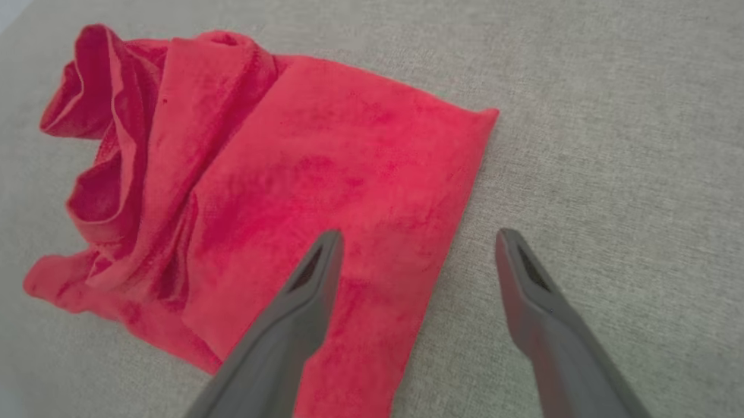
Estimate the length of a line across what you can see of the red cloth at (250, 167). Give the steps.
Physical size ≈ 16.0 cm
Edges: (184, 359), (290, 56)
Size in pixels = √((290 - 184)² + (359 - 56)²) = 321 px
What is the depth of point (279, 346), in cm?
7.1
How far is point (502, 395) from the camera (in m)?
0.15
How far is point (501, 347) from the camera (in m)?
0.15
